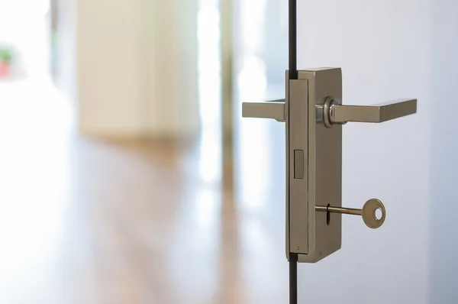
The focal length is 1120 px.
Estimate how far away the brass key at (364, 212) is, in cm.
80.5
